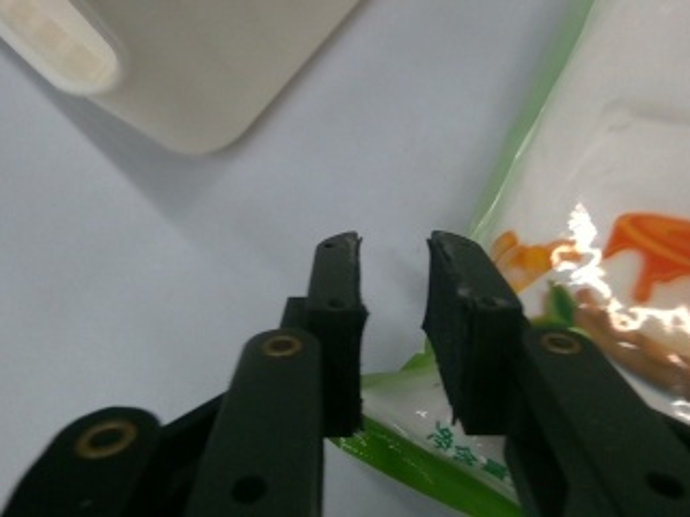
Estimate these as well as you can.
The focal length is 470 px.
(1) Depth of the bag @ (669,216) from the viewer? No need to be exact.
Solution: Roughly 93 millimetres
(2) Depth of the surface at (240,87) from the viewer? No need to be exact.
Solution: Roughly 143 millimetres
(3) Depth of the surface at (376,291) from the viewer? No need to be exact.
Solution: Roughly 132 millimetres
(4) Depth of the surface at (475,156) from the viewer? No need to be exact.
Solution: Roughly 134 millimetres
(5) Depth of the surface at (421,442) from the viewer? No need to be exact.
Solution: Roughly 93 millimetres
